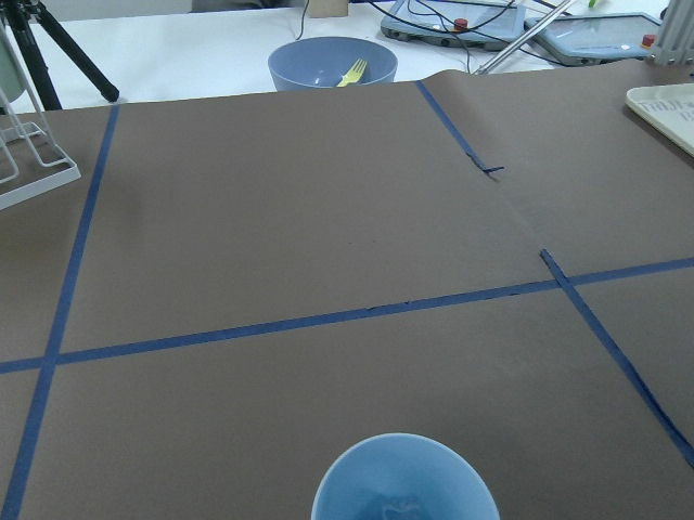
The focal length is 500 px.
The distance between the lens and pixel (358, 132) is 59.5cm.
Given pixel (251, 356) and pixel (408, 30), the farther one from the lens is pixel (408, 30).
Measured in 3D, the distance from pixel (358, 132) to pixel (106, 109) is 31.8cm.
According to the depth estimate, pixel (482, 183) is 52.2cm from the camera.
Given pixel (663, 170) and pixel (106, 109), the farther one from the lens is pixel (106, 109).
